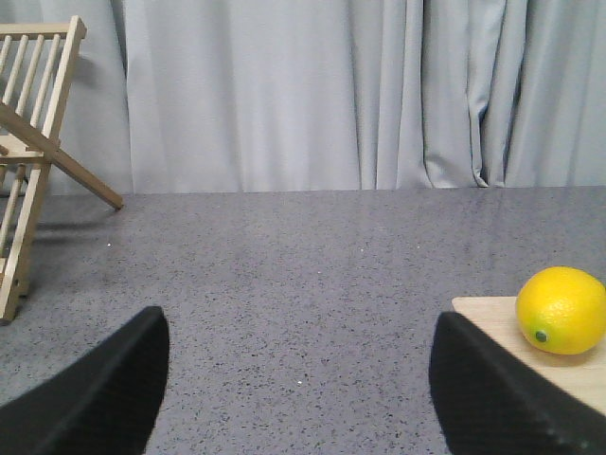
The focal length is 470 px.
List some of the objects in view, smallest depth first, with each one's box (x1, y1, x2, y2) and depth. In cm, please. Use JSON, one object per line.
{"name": "yellow lemon", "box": [516, 266, 606, 355], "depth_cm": 35.5}
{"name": "wooden cutting board", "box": [453, 297, 606, 415], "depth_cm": 35.7}
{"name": "grey curtain", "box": [0, 0, 606, 192], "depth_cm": 69.0}

